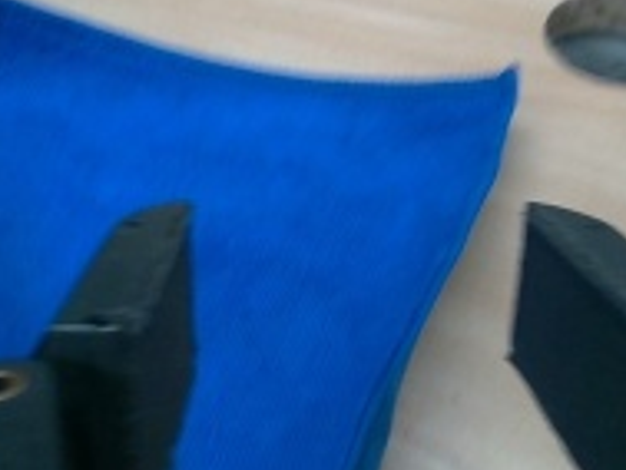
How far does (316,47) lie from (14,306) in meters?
0.131

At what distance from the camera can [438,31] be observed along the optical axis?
25.3 cm

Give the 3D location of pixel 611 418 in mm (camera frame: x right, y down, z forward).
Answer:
(32, 20, 80)

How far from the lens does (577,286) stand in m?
0.085

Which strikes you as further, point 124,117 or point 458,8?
point 458,8

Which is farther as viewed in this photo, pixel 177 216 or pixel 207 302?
pixel 207 302

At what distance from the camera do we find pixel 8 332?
0.188 meters

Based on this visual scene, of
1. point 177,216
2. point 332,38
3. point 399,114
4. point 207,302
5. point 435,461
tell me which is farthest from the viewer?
point 332,38

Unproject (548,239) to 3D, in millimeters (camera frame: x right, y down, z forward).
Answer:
(30, 1, 93)

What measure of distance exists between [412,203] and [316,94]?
5.3cm

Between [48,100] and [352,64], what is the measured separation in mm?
104

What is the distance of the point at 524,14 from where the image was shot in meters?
0.255

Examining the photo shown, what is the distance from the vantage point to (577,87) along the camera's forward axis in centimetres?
23.3

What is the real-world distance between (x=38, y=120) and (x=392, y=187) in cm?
11.8

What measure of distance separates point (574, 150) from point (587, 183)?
13mm

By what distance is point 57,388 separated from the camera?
6.9 centimetres

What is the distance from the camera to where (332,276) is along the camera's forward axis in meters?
0.195

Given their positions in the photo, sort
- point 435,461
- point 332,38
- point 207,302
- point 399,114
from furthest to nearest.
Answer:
point 332,38
point 399,114
point 207,302
point 435,461

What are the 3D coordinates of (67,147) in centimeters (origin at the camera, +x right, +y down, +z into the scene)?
(-7.9, -2.8, 22.8)

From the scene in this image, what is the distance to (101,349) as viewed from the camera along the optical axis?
0.230ft

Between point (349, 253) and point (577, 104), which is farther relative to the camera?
point (577, 104)

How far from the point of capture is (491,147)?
21.2cm

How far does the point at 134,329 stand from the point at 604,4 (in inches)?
9.45
